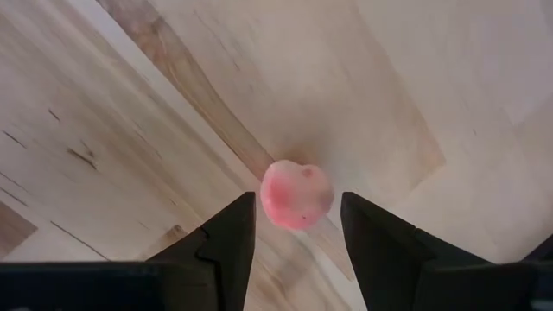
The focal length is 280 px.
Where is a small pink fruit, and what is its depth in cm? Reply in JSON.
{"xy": [296, 193], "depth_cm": 12.1}
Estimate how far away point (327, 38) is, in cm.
13.1
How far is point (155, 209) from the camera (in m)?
0.14
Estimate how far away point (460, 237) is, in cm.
17.8
